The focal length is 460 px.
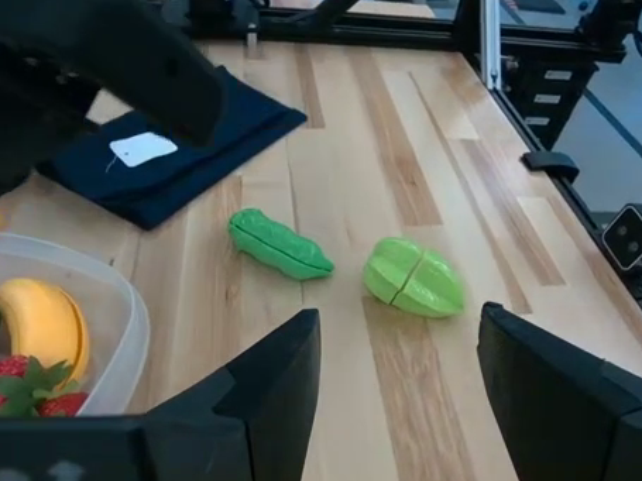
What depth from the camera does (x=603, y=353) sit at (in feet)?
1.057

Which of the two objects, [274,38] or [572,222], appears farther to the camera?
[274,38]

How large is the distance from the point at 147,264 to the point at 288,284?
0.106 meters

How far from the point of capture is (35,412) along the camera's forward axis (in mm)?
231

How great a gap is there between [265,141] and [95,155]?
0.155 meters

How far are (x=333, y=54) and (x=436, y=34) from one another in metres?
0.170

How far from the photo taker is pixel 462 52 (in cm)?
68.5

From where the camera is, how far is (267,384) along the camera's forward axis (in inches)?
2.71

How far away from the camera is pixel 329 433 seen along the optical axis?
27.1 cm

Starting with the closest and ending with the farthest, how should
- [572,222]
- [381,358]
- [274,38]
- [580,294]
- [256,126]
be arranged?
[381,358]
[580,294]
[572,222]
[256,126]
[274,38]

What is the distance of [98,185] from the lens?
1.240 ft

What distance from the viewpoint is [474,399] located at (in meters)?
0.291

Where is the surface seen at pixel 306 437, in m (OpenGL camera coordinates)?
(-0.003, -0.039, -0.090)

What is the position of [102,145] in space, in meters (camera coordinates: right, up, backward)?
(-0.195, 0.085, -0.424)

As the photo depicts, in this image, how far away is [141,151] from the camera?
430 mm

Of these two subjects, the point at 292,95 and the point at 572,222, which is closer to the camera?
the point at 572,222

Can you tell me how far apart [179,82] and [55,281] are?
0.210 m
